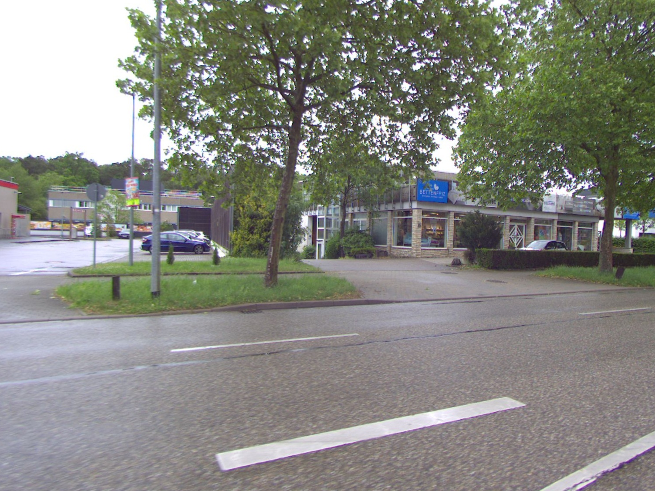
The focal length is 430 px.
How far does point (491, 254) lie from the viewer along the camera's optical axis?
21.5 metres

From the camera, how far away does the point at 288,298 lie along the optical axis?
1051 centimetres

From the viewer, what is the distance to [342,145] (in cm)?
1266

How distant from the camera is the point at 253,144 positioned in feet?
48.0

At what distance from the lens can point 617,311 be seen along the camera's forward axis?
972 cm

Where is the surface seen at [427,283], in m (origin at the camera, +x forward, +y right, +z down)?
(14.59, 3.41, 1.26)

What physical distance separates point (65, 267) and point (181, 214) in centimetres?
5038

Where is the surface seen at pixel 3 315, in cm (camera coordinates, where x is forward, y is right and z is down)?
(814, -602, 126)

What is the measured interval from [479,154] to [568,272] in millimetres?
6477

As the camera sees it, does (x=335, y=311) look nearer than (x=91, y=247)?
Yes

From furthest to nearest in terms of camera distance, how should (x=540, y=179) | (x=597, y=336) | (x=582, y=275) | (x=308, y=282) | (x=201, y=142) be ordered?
(x=582, y=275) > (x=540, y=179) > (x=201, y=142) > (x=308, y=282) > (x=597, y=336)

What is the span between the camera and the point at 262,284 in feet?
37.6

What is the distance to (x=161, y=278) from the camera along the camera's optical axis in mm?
11140

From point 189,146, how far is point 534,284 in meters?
13.1

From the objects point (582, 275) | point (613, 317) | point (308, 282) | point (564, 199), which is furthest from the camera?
point (564, 199)

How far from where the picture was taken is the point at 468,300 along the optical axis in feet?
36.8

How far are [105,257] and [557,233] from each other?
40.0 metres

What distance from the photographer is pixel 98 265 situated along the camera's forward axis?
14.5 metres

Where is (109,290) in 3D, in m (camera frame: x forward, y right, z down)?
(9.88, -4.95, 0.98)

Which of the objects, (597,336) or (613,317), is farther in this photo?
(613,317)

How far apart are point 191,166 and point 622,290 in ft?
50.6

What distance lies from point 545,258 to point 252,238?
52.7 feet

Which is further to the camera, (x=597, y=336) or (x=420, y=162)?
(x=420, y=162)
